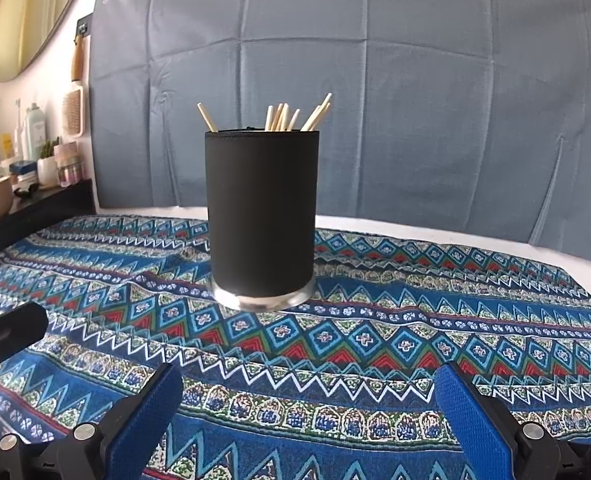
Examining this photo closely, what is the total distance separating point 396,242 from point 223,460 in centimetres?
38.1

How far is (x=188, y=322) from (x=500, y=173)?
1.692 feet

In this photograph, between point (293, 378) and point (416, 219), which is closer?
point (293, 378)

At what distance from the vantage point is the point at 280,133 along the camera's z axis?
0.247 metres

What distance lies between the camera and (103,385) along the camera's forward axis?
18.8 cm

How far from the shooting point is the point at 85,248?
1.385 ft

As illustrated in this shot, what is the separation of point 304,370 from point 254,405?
0.164 feet

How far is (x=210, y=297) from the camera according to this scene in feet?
1.035

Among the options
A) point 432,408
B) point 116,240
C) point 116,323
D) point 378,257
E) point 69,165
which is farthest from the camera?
point 69,165

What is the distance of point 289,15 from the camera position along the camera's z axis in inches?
16.81

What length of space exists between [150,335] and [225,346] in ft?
0.239

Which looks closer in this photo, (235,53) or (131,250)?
(131,250)

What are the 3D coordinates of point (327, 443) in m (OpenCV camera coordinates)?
(0.019, 0.122, 0.161)

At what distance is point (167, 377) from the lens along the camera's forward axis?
9.3cm

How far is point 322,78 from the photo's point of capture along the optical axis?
459 mm

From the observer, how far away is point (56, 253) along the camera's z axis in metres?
0.406

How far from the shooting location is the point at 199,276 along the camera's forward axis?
1.167 feet

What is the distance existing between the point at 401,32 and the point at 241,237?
1.361ft

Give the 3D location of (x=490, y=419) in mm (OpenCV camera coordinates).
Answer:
(53, 47, 63)

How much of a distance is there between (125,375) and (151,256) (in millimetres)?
227

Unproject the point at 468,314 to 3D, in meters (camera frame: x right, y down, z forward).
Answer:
(0.185, 0.075, 0.292)

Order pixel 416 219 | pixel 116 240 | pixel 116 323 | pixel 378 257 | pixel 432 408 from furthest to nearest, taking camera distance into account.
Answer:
pixel 416 219 > pixel 116 240 > pixel 378 257 > pixel 116 323 > pixel 432 408

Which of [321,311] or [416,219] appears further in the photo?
[416,219]
